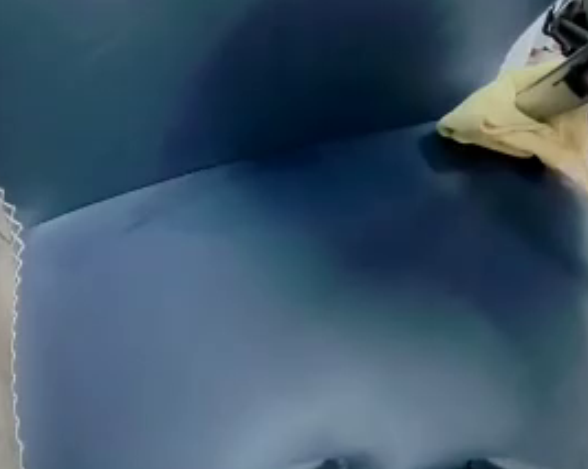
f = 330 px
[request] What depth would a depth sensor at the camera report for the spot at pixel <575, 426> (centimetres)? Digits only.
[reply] 8.5
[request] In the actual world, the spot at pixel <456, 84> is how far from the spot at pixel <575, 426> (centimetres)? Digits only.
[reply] 26.4
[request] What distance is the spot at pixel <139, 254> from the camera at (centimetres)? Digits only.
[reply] 16.4
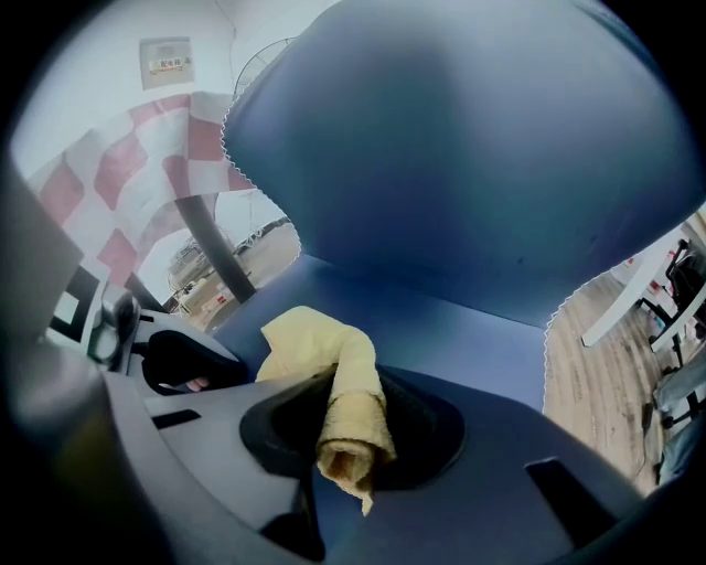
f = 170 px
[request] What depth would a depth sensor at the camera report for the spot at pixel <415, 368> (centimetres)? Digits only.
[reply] 14.1
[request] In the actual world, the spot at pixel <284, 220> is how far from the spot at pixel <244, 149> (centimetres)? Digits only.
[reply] 189.0
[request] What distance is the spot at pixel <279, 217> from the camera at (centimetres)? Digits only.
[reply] 182.4
